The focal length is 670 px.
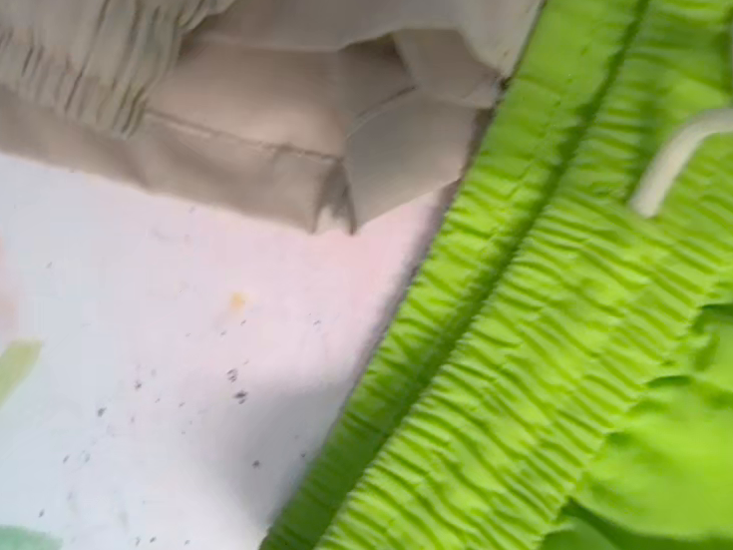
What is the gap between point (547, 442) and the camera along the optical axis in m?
0.17

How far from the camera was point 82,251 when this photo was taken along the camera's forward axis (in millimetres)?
206

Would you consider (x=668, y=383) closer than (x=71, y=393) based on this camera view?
Yes

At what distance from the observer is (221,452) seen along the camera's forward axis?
0.21 m

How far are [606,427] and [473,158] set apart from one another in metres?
0.07

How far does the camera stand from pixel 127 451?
21.3cm

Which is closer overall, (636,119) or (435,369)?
(636,119)

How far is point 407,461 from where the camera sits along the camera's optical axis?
0.564ft

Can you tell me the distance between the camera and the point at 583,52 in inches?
6.42

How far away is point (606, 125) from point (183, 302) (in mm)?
128

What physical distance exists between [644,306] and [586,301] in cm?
1.5

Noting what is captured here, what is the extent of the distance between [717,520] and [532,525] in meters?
0.05

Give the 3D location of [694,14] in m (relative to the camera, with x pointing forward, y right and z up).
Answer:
(0.153, 0.079, 0.058)

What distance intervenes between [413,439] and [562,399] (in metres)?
0.04

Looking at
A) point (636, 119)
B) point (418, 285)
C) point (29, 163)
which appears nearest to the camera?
point (636, 119)

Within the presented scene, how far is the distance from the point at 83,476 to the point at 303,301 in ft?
0.28

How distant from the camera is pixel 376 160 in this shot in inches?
6.88

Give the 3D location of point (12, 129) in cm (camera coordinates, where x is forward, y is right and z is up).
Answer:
(20.0, -9.7, 3.8)

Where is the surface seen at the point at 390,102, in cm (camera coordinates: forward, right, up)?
(17.4, 0.7, 4.1)

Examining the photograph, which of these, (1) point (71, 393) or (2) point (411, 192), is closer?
(2) point (411, 192)

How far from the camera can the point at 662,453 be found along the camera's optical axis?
0.17 meters

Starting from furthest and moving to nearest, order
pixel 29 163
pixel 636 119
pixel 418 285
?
pixel 29 163 > pixel 418 285 > pixel 636 119

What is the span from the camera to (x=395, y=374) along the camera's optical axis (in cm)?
18.4
